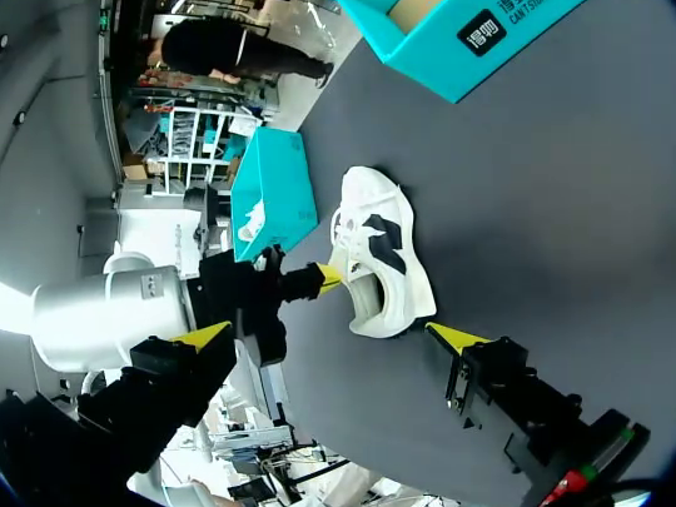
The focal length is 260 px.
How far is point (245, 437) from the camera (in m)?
1.61
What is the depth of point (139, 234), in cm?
407.8
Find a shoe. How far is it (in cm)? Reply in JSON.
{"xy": [373, 220], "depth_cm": 38.6}
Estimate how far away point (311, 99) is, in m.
2.40
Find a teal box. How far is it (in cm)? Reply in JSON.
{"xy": [445, 66], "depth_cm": 25.2}
